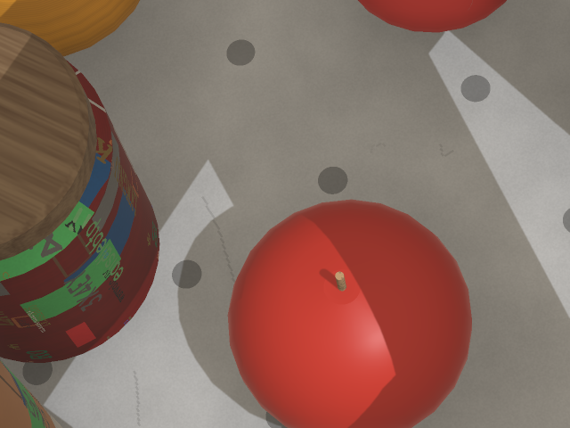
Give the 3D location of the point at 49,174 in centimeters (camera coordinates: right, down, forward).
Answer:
(-6.5, -1.1, 48.3)

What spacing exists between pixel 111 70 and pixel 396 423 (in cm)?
17.5

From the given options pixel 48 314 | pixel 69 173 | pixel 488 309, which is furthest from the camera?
pixel 488 309

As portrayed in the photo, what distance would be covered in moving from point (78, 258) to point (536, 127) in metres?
0.172

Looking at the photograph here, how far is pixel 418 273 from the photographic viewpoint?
0.510m

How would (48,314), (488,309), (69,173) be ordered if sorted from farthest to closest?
(488,309) → (48,314) → (69,173)

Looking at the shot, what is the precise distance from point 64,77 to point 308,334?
101mm

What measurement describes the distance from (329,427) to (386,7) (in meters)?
0.143

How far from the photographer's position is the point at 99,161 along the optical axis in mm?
502

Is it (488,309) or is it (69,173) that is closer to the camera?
(69,173)

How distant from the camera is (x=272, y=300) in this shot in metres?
0.510

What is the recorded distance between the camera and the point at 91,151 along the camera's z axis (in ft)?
1.616

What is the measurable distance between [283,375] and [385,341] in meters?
0.032

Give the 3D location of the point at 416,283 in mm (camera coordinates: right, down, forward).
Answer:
(38, 20, 508)

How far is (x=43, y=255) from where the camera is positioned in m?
0.495

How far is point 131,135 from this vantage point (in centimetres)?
60.4

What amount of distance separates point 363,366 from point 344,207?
5.2 cm

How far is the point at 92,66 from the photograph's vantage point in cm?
61.5

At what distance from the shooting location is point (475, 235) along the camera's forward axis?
22.79 inches

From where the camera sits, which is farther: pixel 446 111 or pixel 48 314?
pixel 446 111

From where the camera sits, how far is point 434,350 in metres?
0.509

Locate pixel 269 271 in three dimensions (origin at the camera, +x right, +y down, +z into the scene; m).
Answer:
(-0.005, 0.017, 0.515)

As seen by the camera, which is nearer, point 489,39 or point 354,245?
point 354,245
